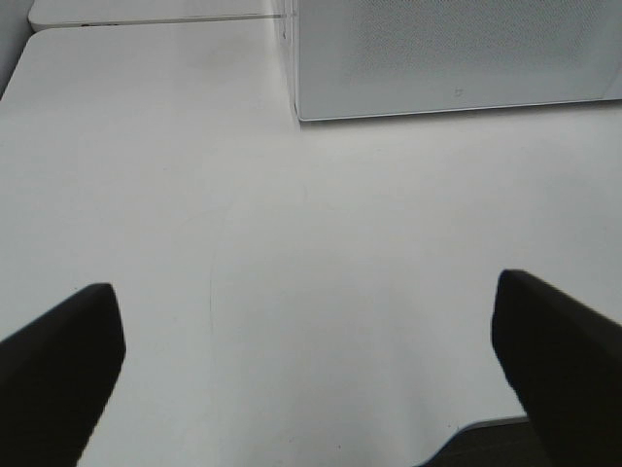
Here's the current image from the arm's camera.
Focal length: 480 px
Compared with the jaws, is the microwave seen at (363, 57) on the left or the right?
Answer:
right
Tell me the distance from the viewpoint to the microwave. In centimetres, please. Roughly is fine. Digits only.
Answer:
48
The microwave: does the gripper go up or down in its camera picture to point straight at it?
Answer:
up
